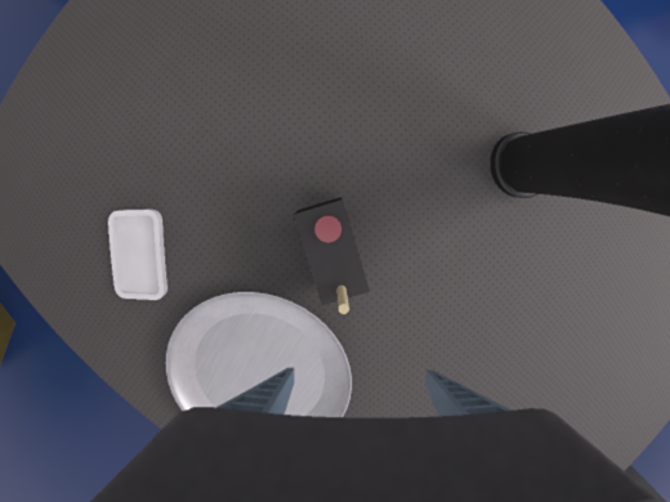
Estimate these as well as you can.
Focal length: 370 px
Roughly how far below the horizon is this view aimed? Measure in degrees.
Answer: 80
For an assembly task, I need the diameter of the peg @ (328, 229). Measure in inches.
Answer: 1
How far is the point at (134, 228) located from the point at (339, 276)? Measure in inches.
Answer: 11
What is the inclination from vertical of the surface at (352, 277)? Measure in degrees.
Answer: 90
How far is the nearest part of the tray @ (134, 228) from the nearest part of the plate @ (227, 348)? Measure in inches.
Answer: 2
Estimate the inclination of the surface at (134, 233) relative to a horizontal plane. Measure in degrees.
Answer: 0
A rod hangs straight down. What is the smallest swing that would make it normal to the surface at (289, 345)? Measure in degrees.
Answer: 0
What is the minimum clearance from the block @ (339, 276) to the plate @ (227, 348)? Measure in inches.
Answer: 1
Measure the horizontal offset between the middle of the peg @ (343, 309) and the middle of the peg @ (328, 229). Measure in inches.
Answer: 3
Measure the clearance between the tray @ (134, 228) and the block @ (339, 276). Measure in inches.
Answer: 7
